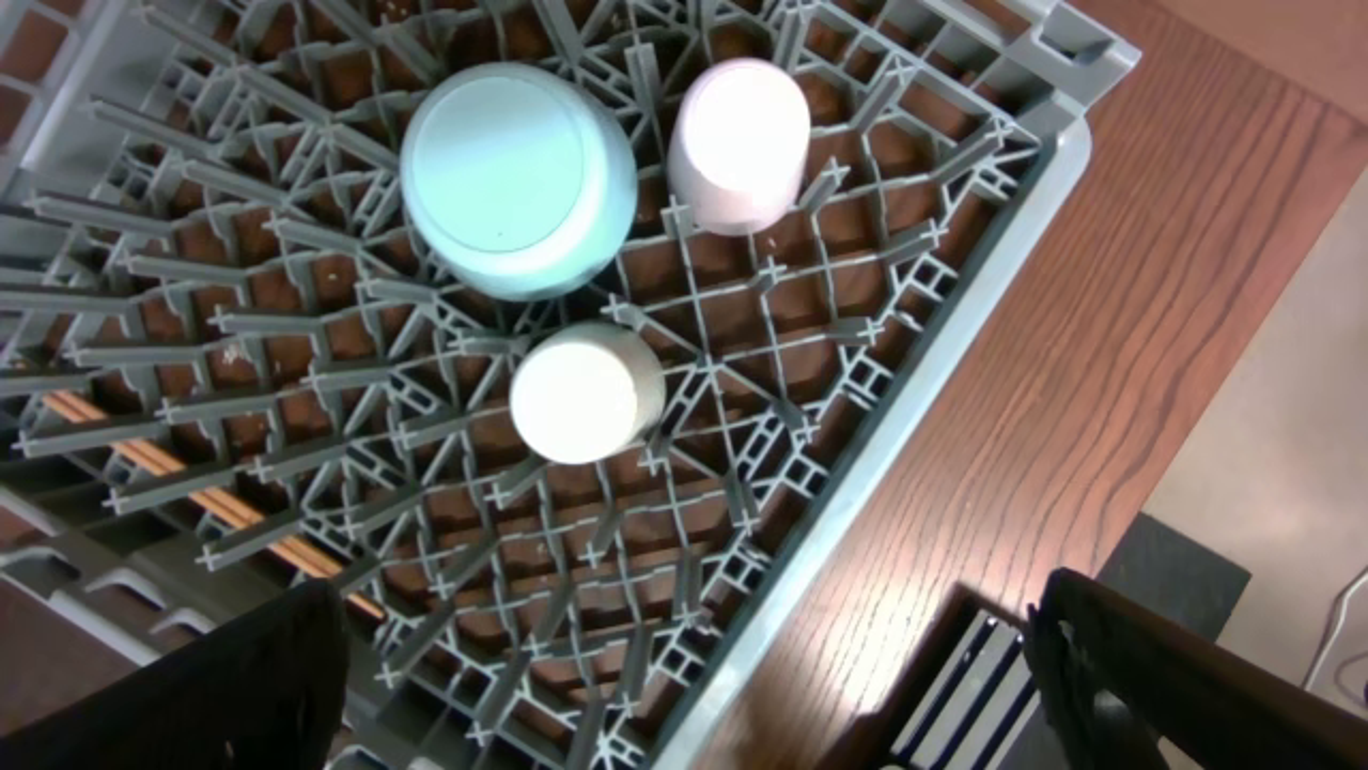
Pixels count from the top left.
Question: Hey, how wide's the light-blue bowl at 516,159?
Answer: I'd say 11cm.

